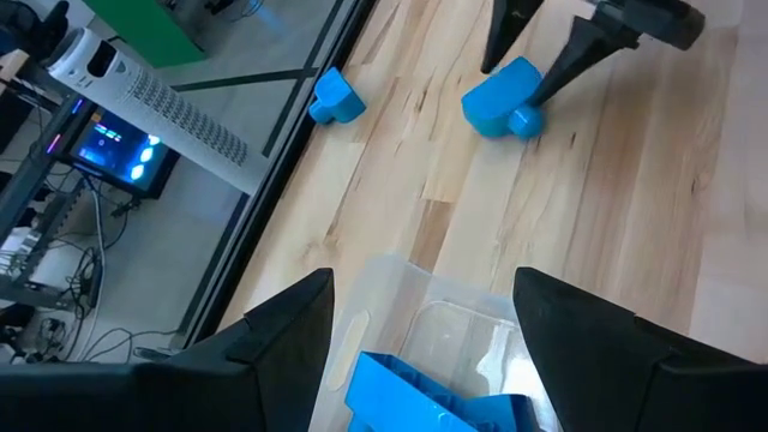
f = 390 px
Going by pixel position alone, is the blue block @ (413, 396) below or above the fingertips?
The blue block @ (413, 396) appears below the fingertips in the picture.

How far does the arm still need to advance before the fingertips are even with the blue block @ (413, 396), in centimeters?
8.1 centimeters or so.

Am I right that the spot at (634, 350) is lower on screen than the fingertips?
Yes.

